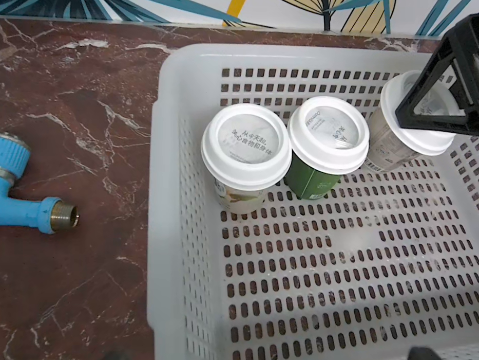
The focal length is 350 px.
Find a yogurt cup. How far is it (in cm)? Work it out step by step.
Position in the image: (246, 154)
Edge pixels: (209, 171), (289, 139)
Span in pixels = sqrt((289 - 209)^2 + (171 - 139)^2) = 86 px
Actual span ≈ 6.6 cm
Distance from the camera = focal length * actual span / span in pixels = 350 * 6.6 / 86 = 26.9 cm
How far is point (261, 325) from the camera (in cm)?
27.4
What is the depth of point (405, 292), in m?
0.31
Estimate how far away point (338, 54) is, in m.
0.32
